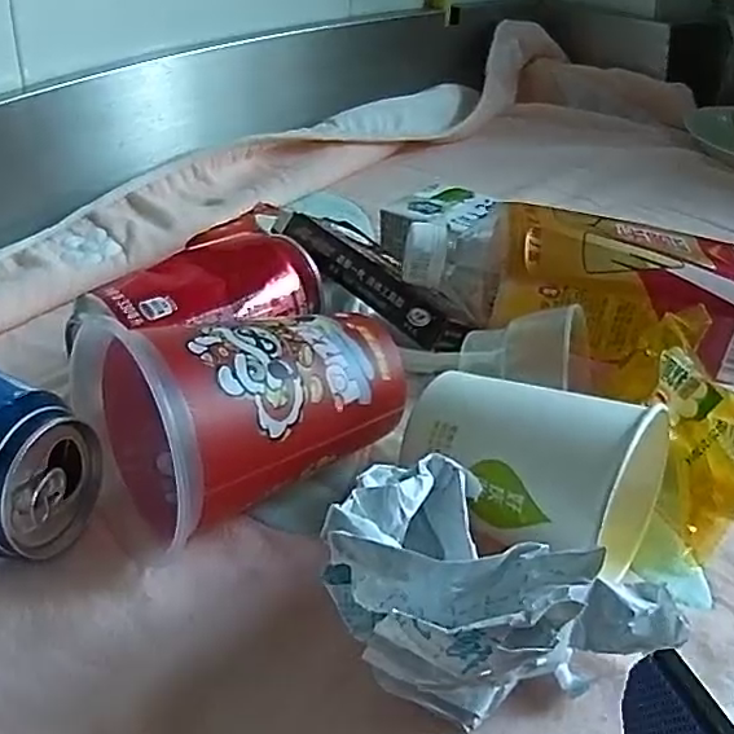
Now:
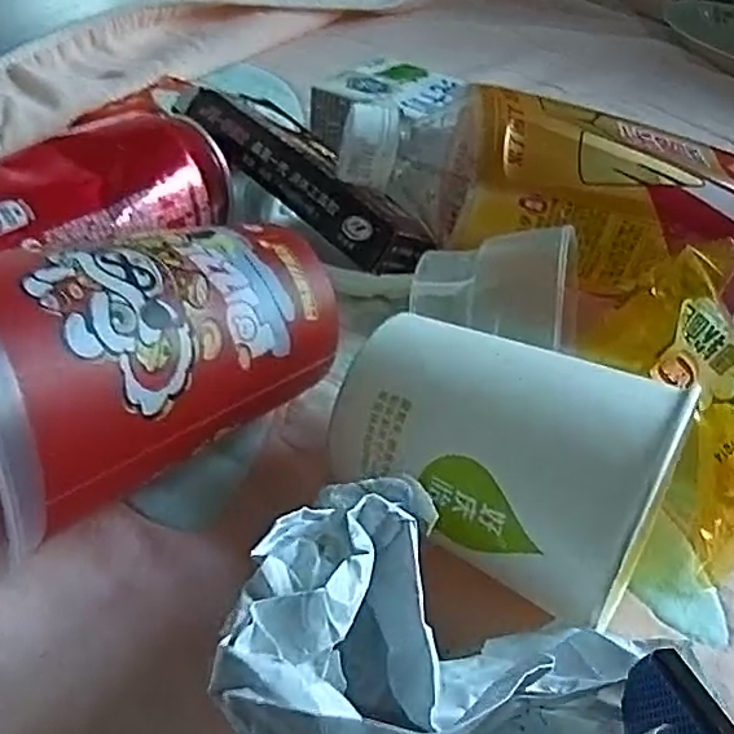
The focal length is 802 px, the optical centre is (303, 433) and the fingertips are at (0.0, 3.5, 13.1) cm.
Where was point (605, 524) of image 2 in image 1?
[591, 494]
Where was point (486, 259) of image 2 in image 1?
[513, 333]
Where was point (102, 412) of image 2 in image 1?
[243, 434]
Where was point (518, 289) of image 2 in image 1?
[539, 356]
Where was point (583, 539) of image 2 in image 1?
[577, 506]
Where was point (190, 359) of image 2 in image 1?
[302, 401]
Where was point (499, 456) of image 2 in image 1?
[519, 457]
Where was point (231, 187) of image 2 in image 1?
[322, 290]
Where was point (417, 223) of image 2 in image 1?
[463, 312]
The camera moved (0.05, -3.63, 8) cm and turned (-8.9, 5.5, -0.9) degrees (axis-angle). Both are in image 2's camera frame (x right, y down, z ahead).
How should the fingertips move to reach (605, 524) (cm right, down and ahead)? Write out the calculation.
Match in image 1: (591, 494)
Lens distortion: noticeable, but triangulation still works here
Corrected for the turn = (591, 494) rotated by (8.9, -5.5, 0.9) degrees = (507, 373)
Parallax in y = 373 - 524 = -151 px
Pixels from centre = 373 - 433 = -60 px
Depth = (focal length × move down - pixels from centre × move ahead) / parallax = (802 × (-3.63) - (-60) × 8) / (-151) = (-2911.26 - (-480)) / (-151) = -2431.26 / (-151) = 16.1 cm
Right of the camera ≈ 6.4 cm
Down from the camera ≈ 1.9 cm
From the fingertips = (right, down, depth) - fingertips = (6.4, 1.9, 16.1) - (0.0, 3.5, 13.1) = (6.4, -1.6, 3.0) cm
Between the fingers? no
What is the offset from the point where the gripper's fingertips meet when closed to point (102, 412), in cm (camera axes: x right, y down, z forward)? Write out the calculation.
Match in image 1: (243, 434)
Lens distortion: small
Corrected for the turn = (243, 434) rotated by (8.9, -5.5, 0.9) degrees = (164, 306)
Parallax in y = 306 - 412 = -106 px
Pixels from centre = 306 - 433 = -127 px
Depth = (focal length × move down - pixels from centre × move ahead) / parallax = (802 × (-3.63) - (-127) × 8) / (-106) = (-2911.26 - (-1016)) / (-106) = -1895.26 / (-106) = 17.9 cm
Right of the camera = (x - centre x) × depth / focal length = (102 - 303) × 17.9 / 802 = -4.5 cm
Down from the camera = (y - centre y) × depth / focal length = (412 - 433) × 17.9 / 802 = -0.5 cm
From the fingertips = (right, down, depth) - fingertips = (-4.5, -0.5, 17.9) - (0.0, 3.5, 13.1) = (-4.5, -4.0, 4.8) cm
Between the fingers? no
